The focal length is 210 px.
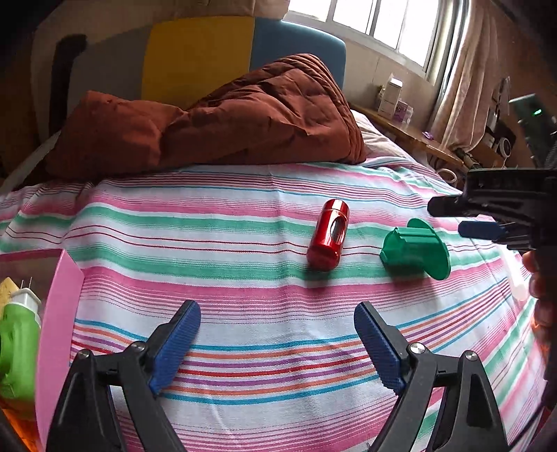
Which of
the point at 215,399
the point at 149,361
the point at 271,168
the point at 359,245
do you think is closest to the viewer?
the point at 149,361

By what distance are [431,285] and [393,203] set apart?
0.125 meters

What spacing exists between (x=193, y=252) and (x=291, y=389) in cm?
11.0

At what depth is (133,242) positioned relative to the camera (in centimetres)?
13.6

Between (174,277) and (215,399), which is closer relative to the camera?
(215,399)

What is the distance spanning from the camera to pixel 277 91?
11.25 inches

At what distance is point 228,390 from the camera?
88mm

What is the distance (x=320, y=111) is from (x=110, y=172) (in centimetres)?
29.8

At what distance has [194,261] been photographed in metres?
0.140

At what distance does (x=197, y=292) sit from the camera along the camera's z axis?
12.4cm

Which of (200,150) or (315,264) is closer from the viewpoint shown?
(315,264)

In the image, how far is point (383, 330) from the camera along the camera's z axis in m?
0.082

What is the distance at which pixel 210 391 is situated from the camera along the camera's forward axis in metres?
0.086

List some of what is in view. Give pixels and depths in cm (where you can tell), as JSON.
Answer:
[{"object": "green toy", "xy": [17, 348]}, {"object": "pink box", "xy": [57, 330]}, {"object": "brown quilt", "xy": [226, 114], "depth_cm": 20.1}, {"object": "green plastic spool", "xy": [414, 250], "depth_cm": 15.6}, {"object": "striped bedspread", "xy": [226, 222], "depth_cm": 17.1}, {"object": "red metallic cylinder", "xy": [329, 234], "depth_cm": 15.2}]

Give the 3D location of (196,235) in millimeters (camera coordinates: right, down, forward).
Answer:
(-61, -5, 155)

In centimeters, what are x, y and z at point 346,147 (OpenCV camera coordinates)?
(10.5, -14.4, 28.9)

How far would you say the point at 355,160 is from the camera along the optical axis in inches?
13.00
